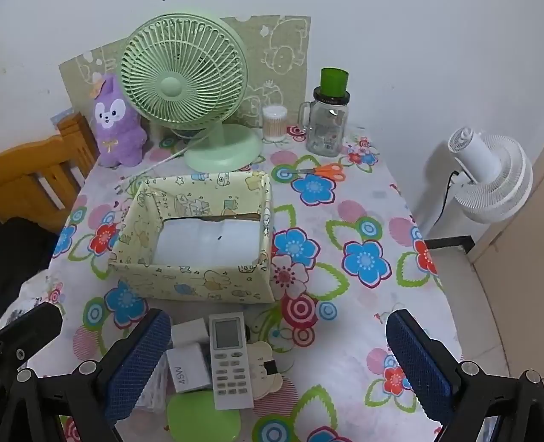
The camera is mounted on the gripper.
Depth to the flowered bench at [365, 329], please.
a: 7.8 cm
b: 31.8 cm
c: 15.8 cm
b
Depth to the spot at pixel [364, 44], please.
a: 47.8 cm
b: 33.9 cm
a
Depth to the spot at pixel [482, 291], please.
a: 222.0 cm
b: 106.8 cm
b
